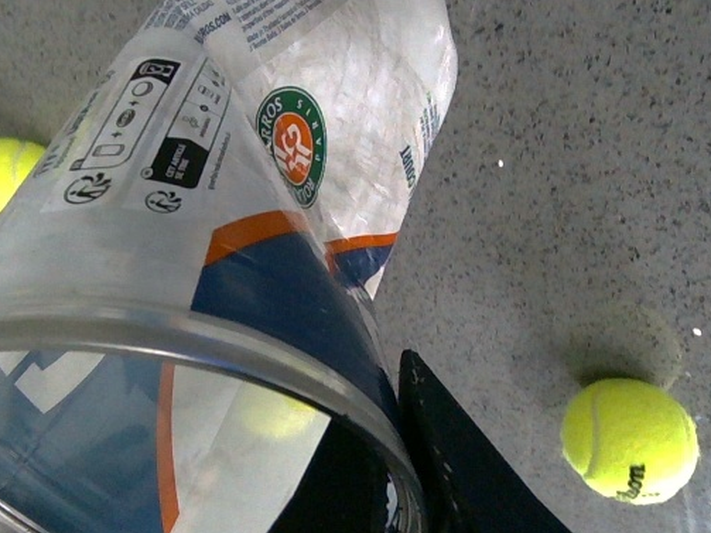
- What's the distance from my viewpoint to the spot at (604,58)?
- 23.1 centimetres.
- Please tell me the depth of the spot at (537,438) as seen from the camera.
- 40.1 centimetres.
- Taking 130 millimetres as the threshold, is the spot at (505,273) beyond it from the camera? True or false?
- True.
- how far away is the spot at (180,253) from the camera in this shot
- 6.6 centimetres.
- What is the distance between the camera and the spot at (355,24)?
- 15.0 centimetres.
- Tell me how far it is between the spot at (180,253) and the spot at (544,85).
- 22.0 centimetres.
